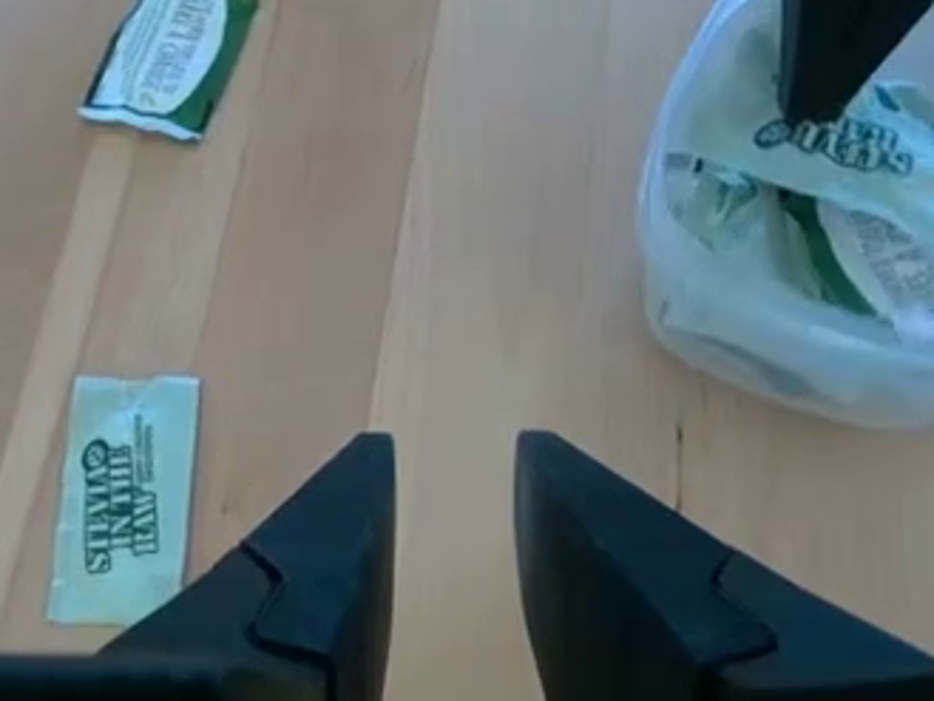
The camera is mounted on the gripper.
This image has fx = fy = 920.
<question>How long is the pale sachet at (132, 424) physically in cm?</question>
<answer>That's around 5.9 centimeters.</answer>
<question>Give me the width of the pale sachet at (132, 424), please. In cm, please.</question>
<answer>Around 3.3 centimeters, I'd say.</answer>
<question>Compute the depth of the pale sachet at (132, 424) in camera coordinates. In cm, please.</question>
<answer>Approximately 23.5 centimeters.</answer>
